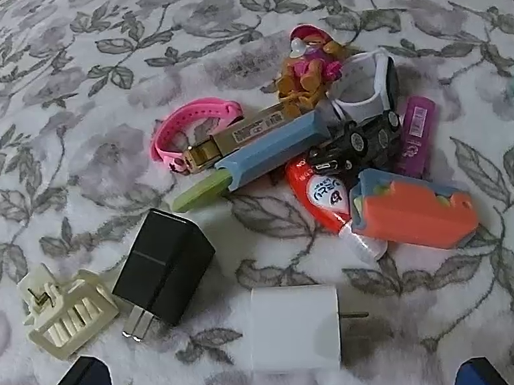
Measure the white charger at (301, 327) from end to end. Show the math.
Physical size ~ 4.2 cm
Edge pixels: (250, 330), (339, 326)
Size in the image = sqrt((339 - 250)**2 + (330 - 326)**2) = 89 px
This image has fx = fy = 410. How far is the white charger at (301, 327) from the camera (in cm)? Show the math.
Distance = focal length * physical size / size in the image = 410 * 4.2 / 89 = 19.3 cm
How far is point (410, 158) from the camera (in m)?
0.241
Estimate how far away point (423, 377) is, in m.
0.196
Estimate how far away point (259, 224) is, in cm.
24.5
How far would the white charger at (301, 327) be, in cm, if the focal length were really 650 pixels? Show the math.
Distance = focal length * physical size / size in the image = 650 * 4.2 / 89 = 30.7 cm
